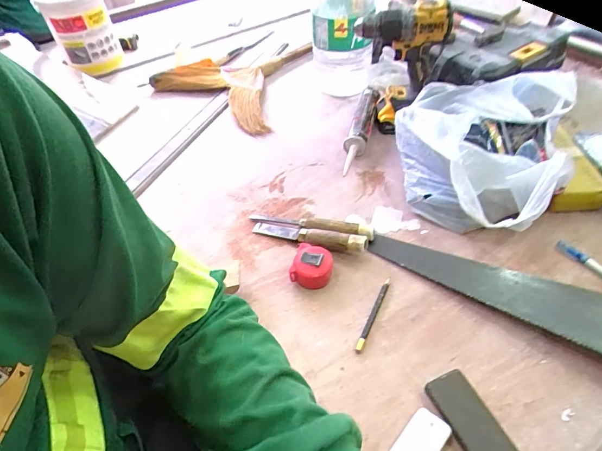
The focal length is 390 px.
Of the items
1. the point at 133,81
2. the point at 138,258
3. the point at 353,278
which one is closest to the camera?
the point at 138,258

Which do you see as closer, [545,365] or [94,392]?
[94,392]

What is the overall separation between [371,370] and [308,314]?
12.0 cm

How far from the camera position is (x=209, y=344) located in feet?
1.035

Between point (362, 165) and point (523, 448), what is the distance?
0.557m

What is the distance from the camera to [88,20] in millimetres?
1123

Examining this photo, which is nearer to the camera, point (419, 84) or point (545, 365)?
point (545, 365)

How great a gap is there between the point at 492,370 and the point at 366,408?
0.571 ft

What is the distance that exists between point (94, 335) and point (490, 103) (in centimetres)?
77.1

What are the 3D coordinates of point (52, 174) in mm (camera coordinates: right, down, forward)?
(-129, -27, 200)

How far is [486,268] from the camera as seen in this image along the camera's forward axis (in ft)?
1.960

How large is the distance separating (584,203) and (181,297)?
0.700 meters

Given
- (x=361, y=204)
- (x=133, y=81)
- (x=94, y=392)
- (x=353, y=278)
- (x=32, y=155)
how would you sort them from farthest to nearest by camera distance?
1. (x=133, y=81)
2. (x=361, y=204)
3. (x=353, y=278)
4. (x=94, y=392)
5. (x=32, y=155)

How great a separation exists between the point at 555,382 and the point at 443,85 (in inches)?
22.31

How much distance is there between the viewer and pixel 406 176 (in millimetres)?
733

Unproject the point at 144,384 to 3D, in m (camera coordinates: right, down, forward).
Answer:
(-0.152, 0.155, 0.376)

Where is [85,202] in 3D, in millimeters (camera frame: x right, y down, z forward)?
(-126, -13, 226)

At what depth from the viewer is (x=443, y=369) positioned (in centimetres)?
50.5

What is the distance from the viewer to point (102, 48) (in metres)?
1.165

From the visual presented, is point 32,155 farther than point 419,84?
No

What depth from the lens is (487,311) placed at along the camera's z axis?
0.562 meters

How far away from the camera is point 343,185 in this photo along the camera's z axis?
0.784 m

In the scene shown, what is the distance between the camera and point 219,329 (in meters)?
0.323
